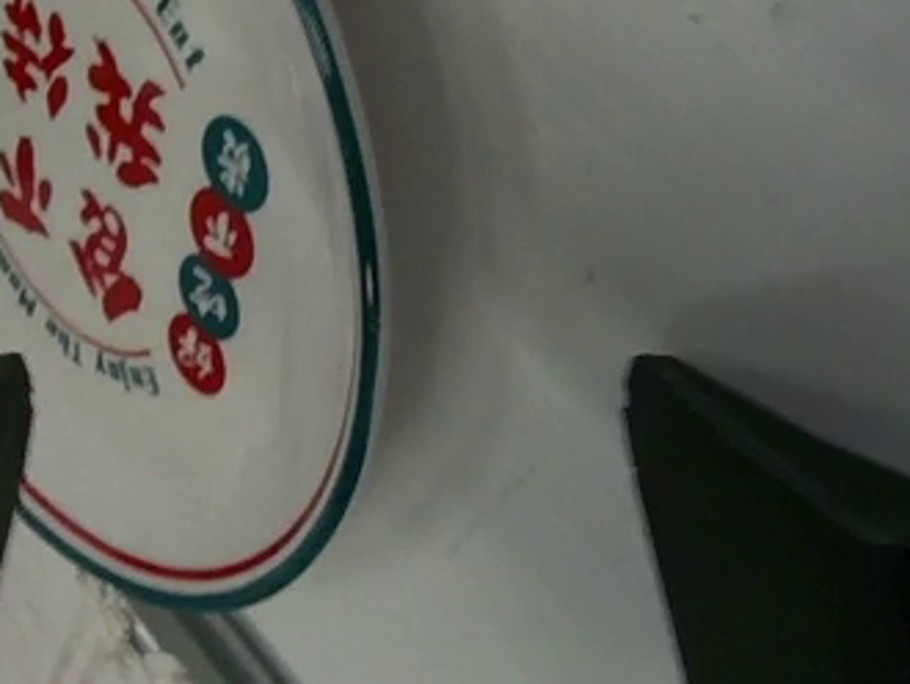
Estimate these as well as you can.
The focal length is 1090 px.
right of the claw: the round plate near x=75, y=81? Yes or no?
No.
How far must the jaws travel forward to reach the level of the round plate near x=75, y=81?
9.0 cm.
